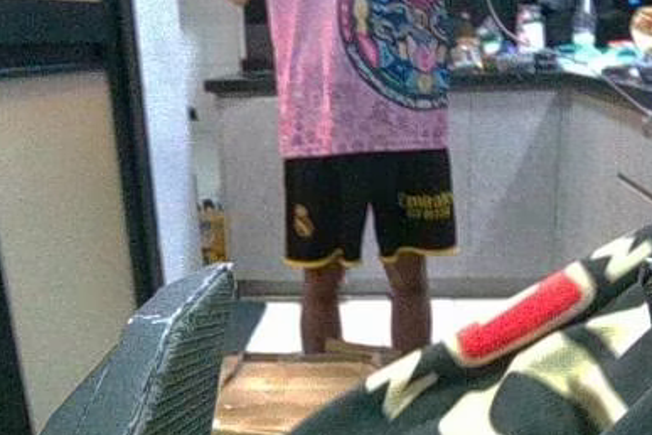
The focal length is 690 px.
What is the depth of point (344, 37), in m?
1.26
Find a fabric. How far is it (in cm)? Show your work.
Pixel: (425, 220)
Endpoints: (287, 214), (451, 201)
Span in the image = √((451 − 287)² + (214 − 201)²) = 165 px
Actual span ≈ 33.0 cm
Distance from the camera = focal length × actual span / span in the image = 690 × 33.0 / 165 = 138.0 cm
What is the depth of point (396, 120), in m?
1.30
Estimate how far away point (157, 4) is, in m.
1.12
